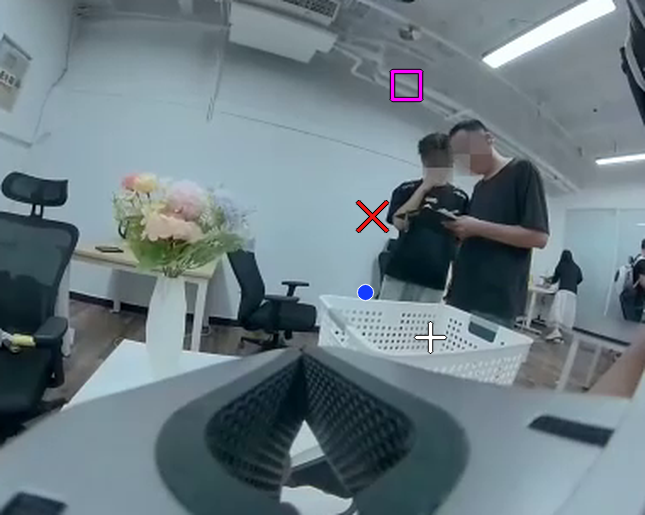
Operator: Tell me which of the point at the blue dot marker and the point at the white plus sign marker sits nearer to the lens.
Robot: the point at the white plus sign marker
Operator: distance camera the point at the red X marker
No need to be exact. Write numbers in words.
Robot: two hundred ninety-one centimetres
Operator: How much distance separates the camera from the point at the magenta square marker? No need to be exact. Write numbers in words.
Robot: two hundred thirty-three centimetres
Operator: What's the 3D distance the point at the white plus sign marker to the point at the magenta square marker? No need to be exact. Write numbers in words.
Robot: two hundred seventy-two centimetres
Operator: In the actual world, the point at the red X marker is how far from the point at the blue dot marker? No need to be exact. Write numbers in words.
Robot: eighty-nine centimetres
